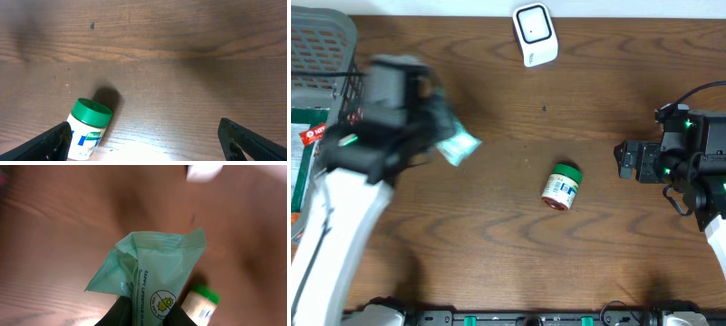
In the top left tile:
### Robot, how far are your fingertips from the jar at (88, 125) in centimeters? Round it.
16 cm

